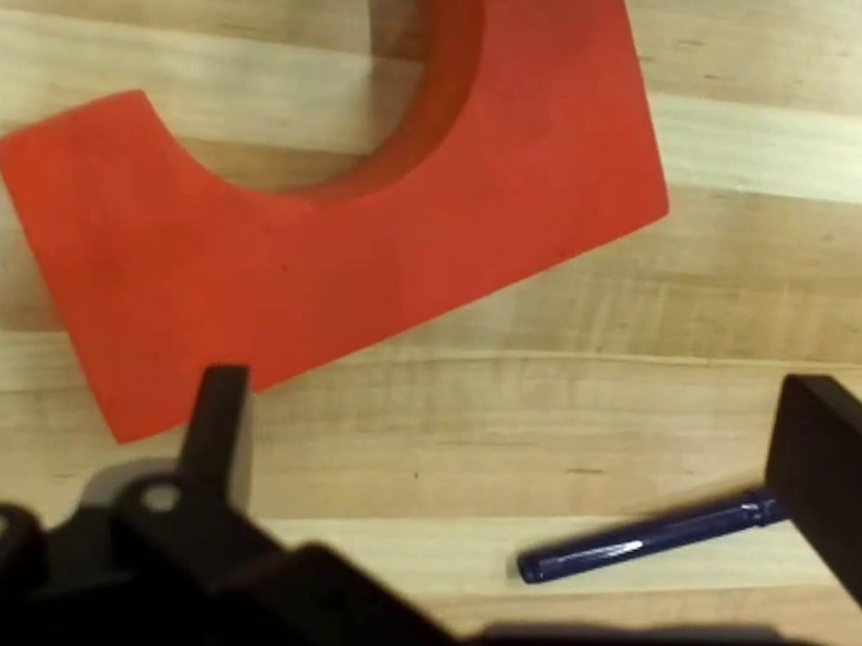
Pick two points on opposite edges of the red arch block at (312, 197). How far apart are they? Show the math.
Physical size ~ 14.9 cm
Endpoints: (51, 296), (641, 74)
Size in the image = sqrt((641 - 51)**2 + (296 - 74)**2) = 630 px
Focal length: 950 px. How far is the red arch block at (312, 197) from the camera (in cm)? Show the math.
Distance = focal length * physical size / size in the image = 950 * 14.9 / 630 = 22.5 cm
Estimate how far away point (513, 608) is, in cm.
30.2
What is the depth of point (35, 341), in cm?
24.3
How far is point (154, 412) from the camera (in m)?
0.217
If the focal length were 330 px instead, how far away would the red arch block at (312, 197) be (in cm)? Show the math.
Distance = focal length * physical size / size in the image = 330 * 14.9 / 630 = 7.8 cm
